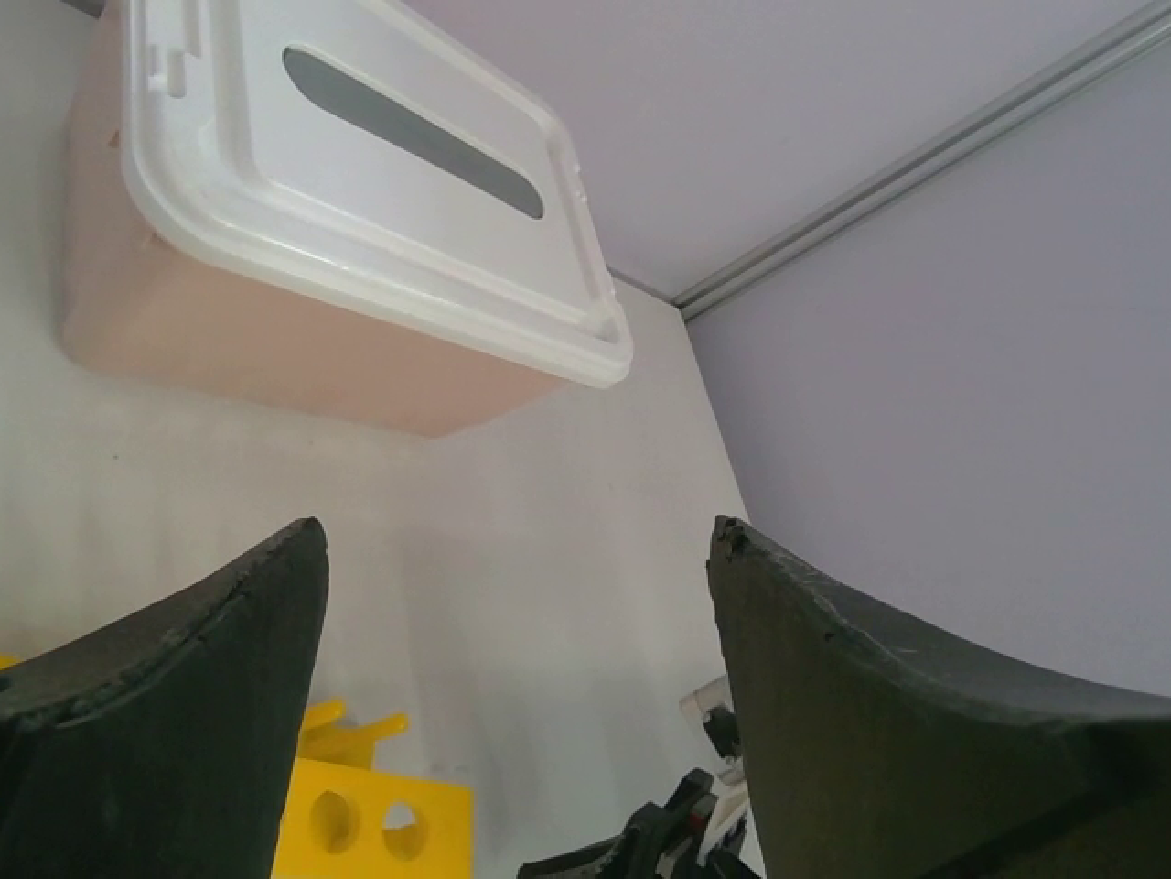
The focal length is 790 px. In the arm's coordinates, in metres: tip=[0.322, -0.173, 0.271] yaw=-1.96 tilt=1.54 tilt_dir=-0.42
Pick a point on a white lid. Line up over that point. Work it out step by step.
White lid: pixel (271, 187)
Going straight down, the gripper lands at: (34, 783)
Error right in the image ≈ -0.031 m (measured in the arm's xy plane; from this camera angle, the point appears right of the landing spot)
Error up in the image ≈ 0.182 m
Image right, in the arm's axes = (cos(yaw), sin(yaw)) = (cos(-1.96), sin(-1.96)) = (-0.379, -0.925)
Image up, in the arm's axes = (-sin(yaw), cos(yaw)) = (0.925, -0.379)
Move = error right × image right + error up × image up = -0.031 × (-0.379, -0.925) + 0.182 × (0.925, -0.379) = (0.180, -0.040) m
Target = tip + move = (0.322, -0.173) + (0.180, -0.040) = (0.502, -0.213) m
Length of the move = √(0.180² + (-0.040)²) = 0.184 m
Already lined up (within 0.02 m)? 0.184 ≥ 0.02, so no
